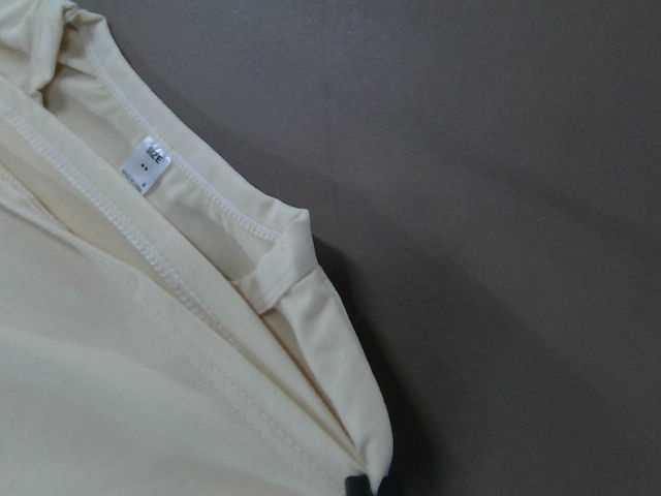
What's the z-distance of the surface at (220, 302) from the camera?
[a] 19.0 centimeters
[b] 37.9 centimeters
[a]
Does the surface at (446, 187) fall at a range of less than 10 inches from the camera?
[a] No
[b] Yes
[b]
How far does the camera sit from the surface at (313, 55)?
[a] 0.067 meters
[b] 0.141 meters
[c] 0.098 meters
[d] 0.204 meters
[d]
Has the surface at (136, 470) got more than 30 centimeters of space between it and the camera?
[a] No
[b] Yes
[a]
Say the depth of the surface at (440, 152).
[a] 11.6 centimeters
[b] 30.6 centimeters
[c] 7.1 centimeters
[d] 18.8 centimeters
[d]
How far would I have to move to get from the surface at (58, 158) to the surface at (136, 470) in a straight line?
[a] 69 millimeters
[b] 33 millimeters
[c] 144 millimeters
[c]
